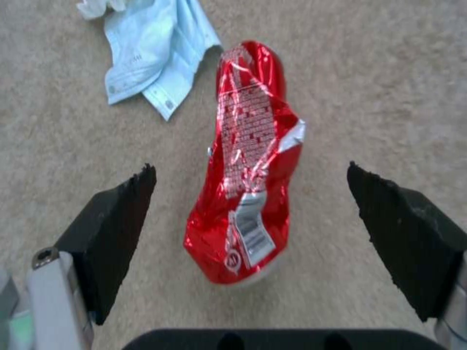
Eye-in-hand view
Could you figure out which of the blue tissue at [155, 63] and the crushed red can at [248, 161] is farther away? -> blue tissue
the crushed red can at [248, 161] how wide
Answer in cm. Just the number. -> 5.0
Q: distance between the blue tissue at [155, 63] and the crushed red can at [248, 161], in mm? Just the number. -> 130
